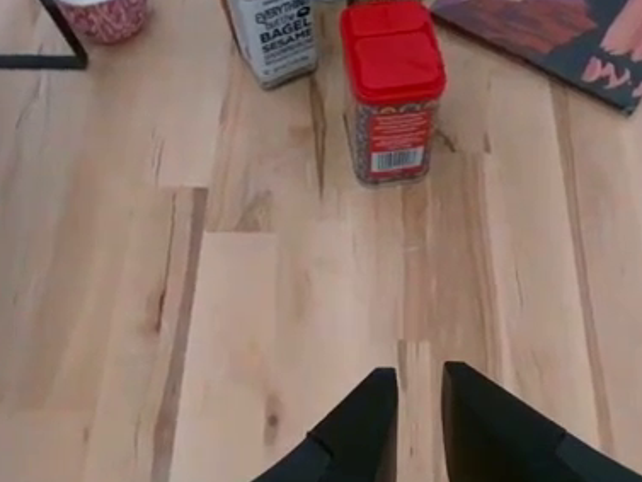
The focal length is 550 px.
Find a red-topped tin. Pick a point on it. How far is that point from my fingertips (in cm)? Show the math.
Where the fingertips would meet: at (425, 393), depth ≈ 11.0 cm
Red-topped tin: at (387, 28), depth ≈ 28.5 cm
Ahead = object depth - fingertip depth = 28.5 - 11.0 = 17.5 cm
Right of the fingertips ≈ -0.3 cm
Down from the fingertips ≈ -15.8 cm
Straight-line distance = sqrt(ahead^2 + right^2 + down^2) = sqrt(17.5^2 + (-0.3)^2 + (-15.8)^2) = 23.6 cm
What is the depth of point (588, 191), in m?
0.346
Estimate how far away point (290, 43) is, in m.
0.343
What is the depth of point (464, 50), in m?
0.388
